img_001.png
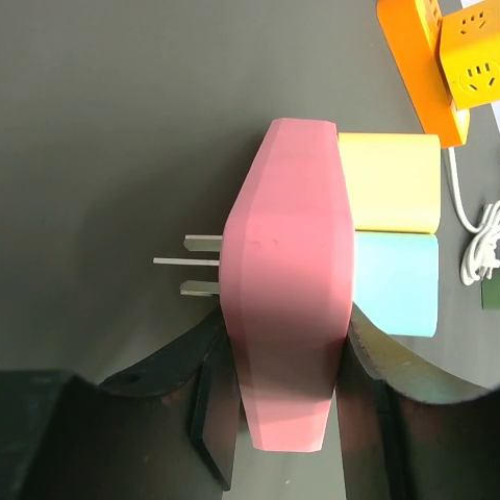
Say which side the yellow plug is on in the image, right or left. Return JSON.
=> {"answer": "right"}
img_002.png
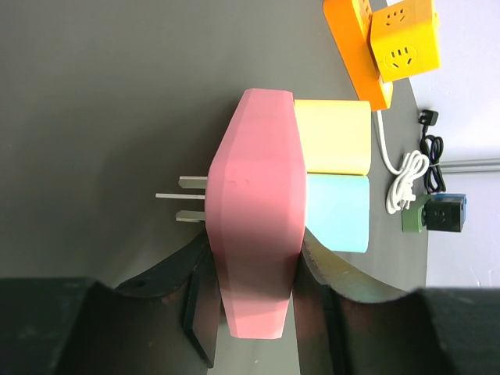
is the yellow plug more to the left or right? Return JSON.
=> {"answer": "right"}
